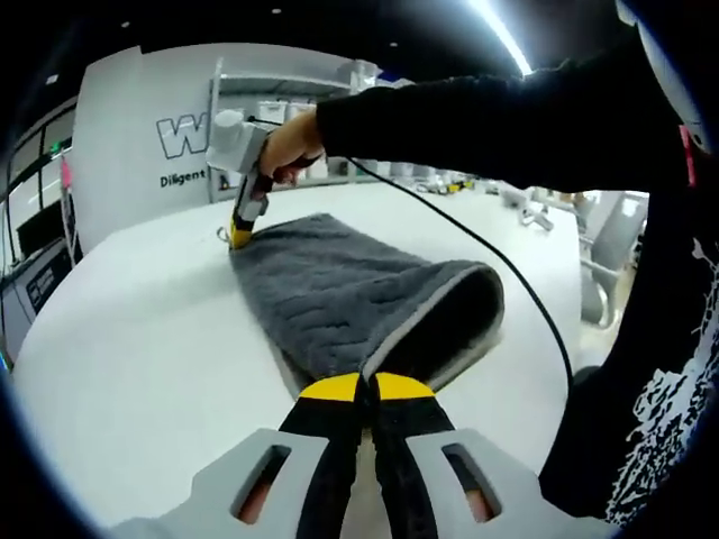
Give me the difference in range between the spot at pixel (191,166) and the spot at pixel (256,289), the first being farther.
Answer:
1.587 metres.
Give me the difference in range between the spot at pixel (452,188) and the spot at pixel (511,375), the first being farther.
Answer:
0.913 metres.
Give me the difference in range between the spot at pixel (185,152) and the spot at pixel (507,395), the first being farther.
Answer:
1.583 metres.
